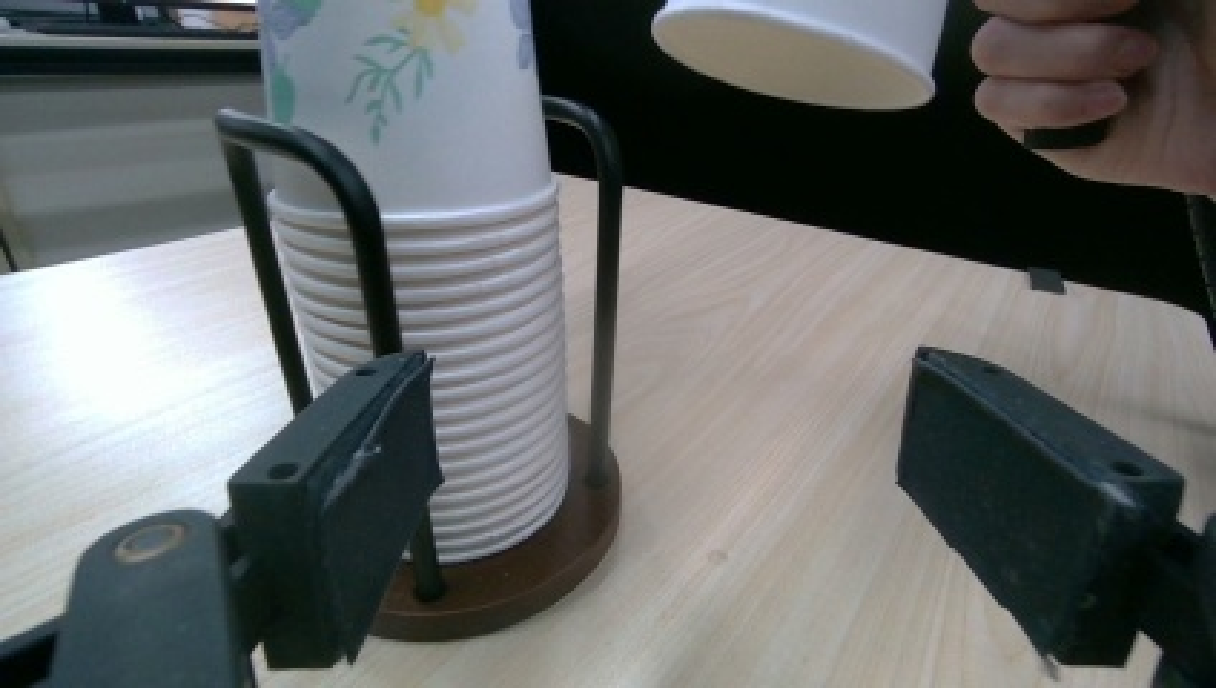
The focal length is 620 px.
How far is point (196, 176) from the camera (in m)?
1.392
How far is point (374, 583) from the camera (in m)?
0.075
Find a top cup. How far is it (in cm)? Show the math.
Pixel: (402, 78)
Edge pixels: (268, 107), (540, 107)
Size in pixels = 540 - 268 = 272 px
Actual size: about 5.9 cm
Depth = focal length * actual size / size in pixels = 620 * 5.9 / 272 = 13.4 cm
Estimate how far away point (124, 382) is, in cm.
27.5
